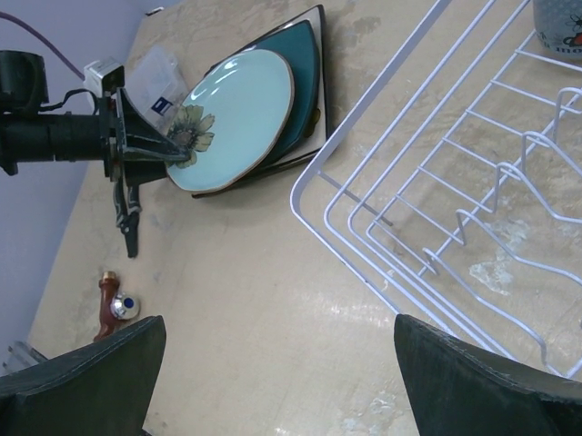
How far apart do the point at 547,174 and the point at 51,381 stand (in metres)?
0.335

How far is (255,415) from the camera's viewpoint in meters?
0.383

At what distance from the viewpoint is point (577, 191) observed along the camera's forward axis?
28.4 centimetres

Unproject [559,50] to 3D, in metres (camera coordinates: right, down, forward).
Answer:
(0.200, -0.125, 0.297)

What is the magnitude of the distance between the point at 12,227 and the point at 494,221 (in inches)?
30.59

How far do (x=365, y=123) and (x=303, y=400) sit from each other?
28.0 centimetres

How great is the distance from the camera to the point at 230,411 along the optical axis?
1.317ft

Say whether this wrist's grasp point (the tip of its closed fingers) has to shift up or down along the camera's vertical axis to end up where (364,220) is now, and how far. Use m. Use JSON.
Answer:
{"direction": "up", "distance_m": 0.035}

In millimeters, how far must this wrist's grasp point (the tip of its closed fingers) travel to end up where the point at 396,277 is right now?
222

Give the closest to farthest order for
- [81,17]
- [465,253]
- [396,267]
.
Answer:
[465,253] < [396,267] < [81,17]

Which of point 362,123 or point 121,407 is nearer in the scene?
point 121,407

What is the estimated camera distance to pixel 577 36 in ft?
0.908

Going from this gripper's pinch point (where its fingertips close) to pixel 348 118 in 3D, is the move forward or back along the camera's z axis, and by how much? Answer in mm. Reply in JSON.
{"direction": "forward", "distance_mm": 136}

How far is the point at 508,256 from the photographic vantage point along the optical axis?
29.9cm

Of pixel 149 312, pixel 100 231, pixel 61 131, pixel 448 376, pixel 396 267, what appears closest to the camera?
pixel 448 376

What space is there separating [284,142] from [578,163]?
0.261m

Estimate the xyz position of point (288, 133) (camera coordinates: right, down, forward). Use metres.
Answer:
(-0.003, -0.092, 0.428)

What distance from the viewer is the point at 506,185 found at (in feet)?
1.032

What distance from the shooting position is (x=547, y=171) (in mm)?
300

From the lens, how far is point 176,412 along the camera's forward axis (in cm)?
44.4

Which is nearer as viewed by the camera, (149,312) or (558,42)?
(558,42)

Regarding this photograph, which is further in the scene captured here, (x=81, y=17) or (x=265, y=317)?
(x=81, y=17)

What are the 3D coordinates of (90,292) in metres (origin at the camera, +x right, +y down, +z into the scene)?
(-0.329, 0.123, 0.634)

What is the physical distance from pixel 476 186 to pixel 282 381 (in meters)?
0.250

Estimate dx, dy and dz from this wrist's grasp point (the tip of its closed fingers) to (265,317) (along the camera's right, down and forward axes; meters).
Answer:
(-0.021, 0.067, 0.267)

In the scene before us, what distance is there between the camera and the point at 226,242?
48.2 centimetres

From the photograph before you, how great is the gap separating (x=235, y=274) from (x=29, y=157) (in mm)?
270
